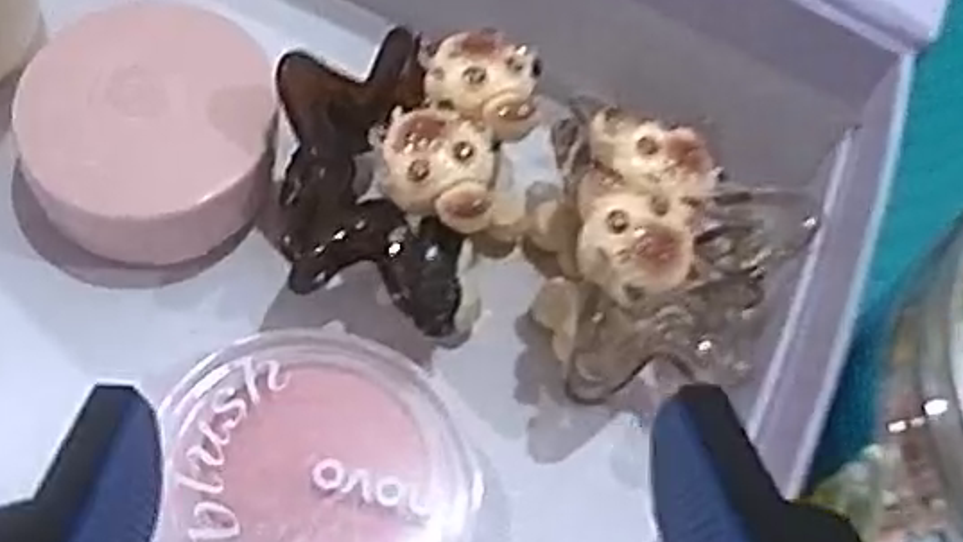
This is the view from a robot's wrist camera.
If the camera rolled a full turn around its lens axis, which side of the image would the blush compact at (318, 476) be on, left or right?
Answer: left
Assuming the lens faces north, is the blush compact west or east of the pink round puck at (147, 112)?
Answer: east
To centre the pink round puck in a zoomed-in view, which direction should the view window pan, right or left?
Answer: left
